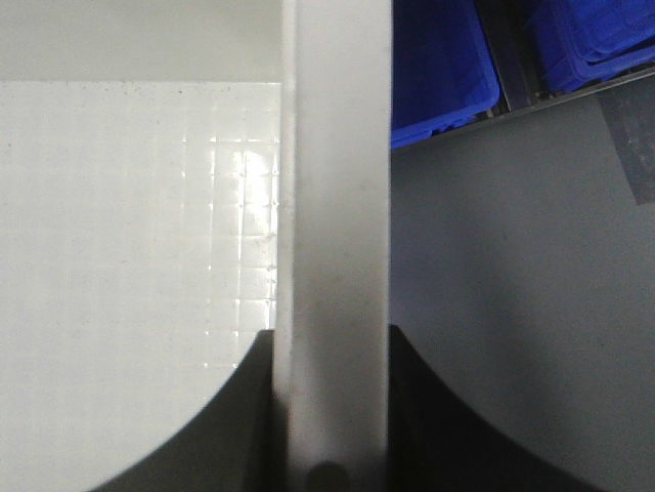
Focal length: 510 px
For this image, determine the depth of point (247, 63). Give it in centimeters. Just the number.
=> 28.6
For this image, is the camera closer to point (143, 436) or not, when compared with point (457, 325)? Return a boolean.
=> true
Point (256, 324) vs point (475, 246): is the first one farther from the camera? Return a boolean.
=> false
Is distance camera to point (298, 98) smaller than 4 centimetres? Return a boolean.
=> false
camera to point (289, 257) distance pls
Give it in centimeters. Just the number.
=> 8.3
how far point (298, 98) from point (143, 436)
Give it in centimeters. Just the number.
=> 30.0
